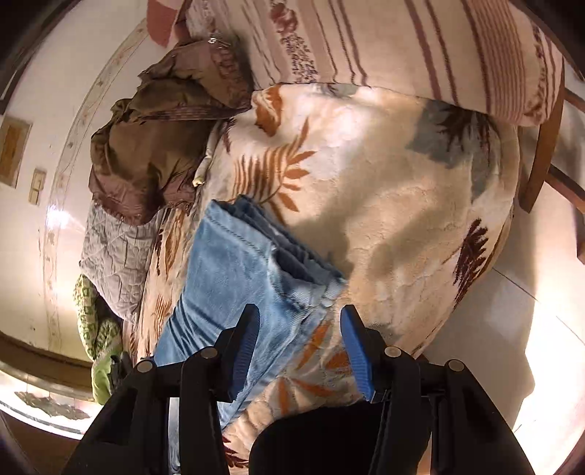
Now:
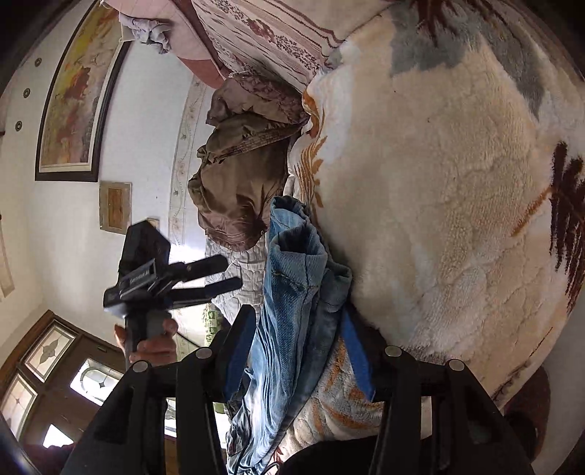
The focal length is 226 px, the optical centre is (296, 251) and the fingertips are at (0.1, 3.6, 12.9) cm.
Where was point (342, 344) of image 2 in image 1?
[323, 327]
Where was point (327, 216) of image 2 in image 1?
[301, 220]
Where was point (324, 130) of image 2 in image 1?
[309, 144]
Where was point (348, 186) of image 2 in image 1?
[339, 204]
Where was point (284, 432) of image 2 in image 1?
[236, 418]
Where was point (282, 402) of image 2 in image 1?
[246, 389]
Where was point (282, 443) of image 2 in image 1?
[229, 430]
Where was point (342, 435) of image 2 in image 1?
[308, 406]
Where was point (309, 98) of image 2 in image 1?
[277, 97]
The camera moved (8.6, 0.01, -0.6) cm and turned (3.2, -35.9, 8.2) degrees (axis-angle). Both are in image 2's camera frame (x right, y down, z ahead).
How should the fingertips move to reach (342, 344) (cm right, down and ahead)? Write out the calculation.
In image 1: (323, 327)
Lens distortion: small
Corrected for the turn = (323, 327) rotated by (-3.2, 35.9, -8.2) degrees = (527, 354)
Disparity in x = 527 - 342 = 185 px
Pixels from centre = 527 - 296 = 231 px
Depth = (focal length * move right - pixels from centre * move ahead) / disparity = (226 * 8.6 - 231 * (-0.6)) / 185 = (1943.6 - (-138.6)) / 185 = 2082.2 / 185 = 11.3 cm
Right of the camera: about 2.4 cm
Down from the camera: about 5.0 cm
From the fingertips = (right, down, depth) - fingertips = (2.4, 5.0, 11.3) - (0.1, 3.6, 12.9) = (2.3, 1.4, -1.6) cm
Between the fingers? maybe
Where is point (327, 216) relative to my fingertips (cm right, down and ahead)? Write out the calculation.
In image 1: (301, 220)
Lens distortion: small
Corrected for the turn = (301, 220) rotated by (-3.2, 35.9, -8.2) degrees = (461, 215)
Disparity in x = 461 - 327 = 134 px
Pixels from centre = 461 - 296 = 165 px
Depth = (focal length * move right - pixels from centre * move ahead) / disparity = (226 * 8.6 - 165 * (-0.6)) / 134 = (1943.6 - (-99)) / 134 = 2042.6 / 134 = 15.2 cm
Right of the camera = (x - centre x) * depth / focal length = (327 - 296) * 15.2 / 226 = 2.1 cm
Down from the camera = (y - centre y) * depth / focal length = (216 - 251) * 15.2 / 226 = -2.4 cm
From the fingertips = (right, down, depth) - fingertips = (2.1, -2.4, 15.2) - (0.1, 3.6, 12.9) = (2.0, -6.0, 2.3) cm
Between the fingers? no
